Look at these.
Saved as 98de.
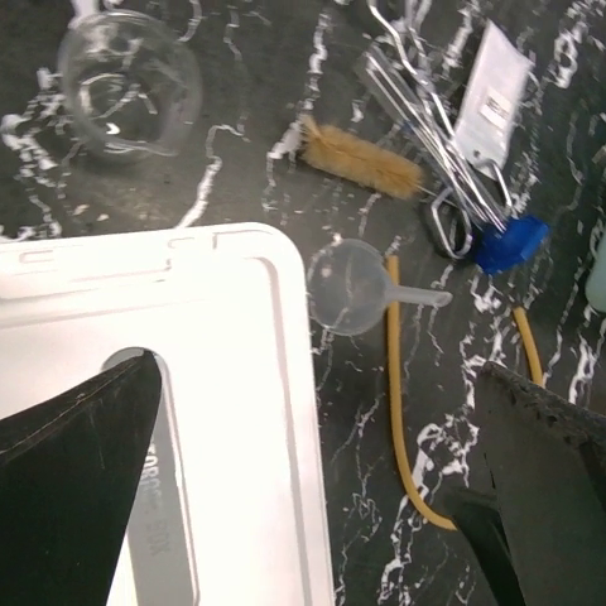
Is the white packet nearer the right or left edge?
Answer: Right
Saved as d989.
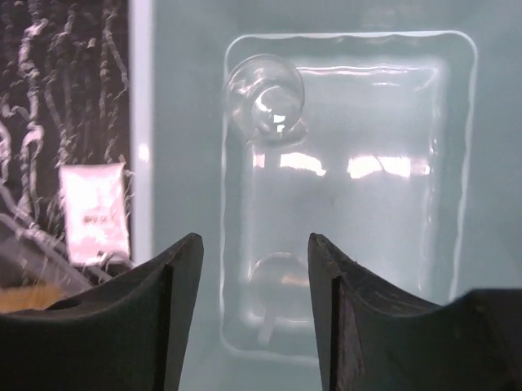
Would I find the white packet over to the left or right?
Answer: Left
